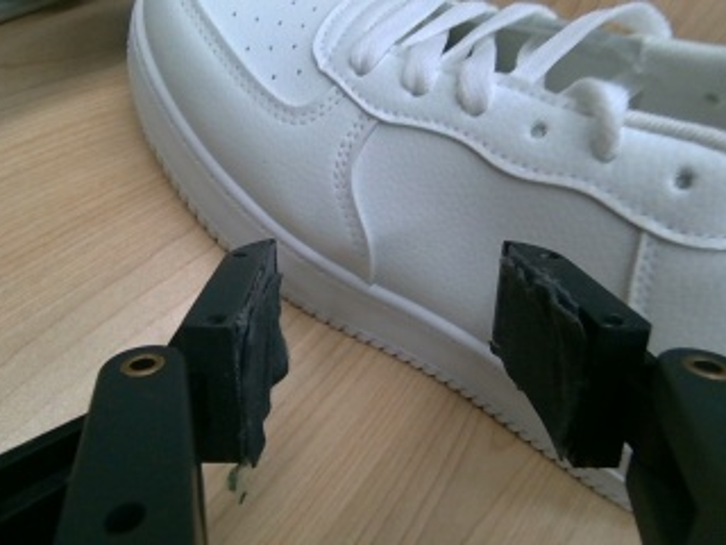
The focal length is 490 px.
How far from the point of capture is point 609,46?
0.438 feet

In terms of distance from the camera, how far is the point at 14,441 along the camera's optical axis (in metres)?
0.124

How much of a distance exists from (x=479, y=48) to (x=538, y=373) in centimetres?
9.0

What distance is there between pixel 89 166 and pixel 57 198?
0.053 ft

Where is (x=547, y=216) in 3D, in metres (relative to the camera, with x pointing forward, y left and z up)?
(0.121, -0.044, 0.013)

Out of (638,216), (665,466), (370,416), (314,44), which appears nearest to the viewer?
(665,466)

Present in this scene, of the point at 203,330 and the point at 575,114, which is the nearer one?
the point at 203,330

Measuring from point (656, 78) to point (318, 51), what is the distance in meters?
0.091

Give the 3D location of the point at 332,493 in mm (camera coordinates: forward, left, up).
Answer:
(145, 9, -65)

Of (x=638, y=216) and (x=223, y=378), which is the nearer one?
(x=223, y=378)

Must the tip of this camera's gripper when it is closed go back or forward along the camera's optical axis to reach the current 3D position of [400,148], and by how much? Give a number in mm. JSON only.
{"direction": "forward", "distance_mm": 19}

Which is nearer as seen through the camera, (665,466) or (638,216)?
(665,466)

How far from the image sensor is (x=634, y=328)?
0.072m

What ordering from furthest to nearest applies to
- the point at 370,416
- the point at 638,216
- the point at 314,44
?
the point at 370,416 → the point at 314,44 → the point at 638,216

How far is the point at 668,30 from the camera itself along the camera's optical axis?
13.3cm

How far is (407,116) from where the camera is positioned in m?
0.129

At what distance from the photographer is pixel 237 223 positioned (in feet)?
0.509

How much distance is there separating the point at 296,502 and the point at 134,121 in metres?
0.145

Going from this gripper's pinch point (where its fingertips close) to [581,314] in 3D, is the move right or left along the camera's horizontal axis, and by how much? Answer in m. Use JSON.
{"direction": "right", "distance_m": 0.029}

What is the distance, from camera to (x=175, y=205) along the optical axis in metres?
0.170

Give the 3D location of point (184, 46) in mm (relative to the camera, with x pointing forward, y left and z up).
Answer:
(145, 54, 68)

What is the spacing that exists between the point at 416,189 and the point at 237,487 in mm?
97

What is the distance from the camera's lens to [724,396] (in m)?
0.063

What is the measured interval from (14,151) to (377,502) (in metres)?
0.165

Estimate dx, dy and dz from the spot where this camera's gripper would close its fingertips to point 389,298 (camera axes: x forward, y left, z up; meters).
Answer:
(0.035, -0.003, -0.006)

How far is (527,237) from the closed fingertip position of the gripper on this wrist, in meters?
0.040

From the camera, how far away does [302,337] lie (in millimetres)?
164
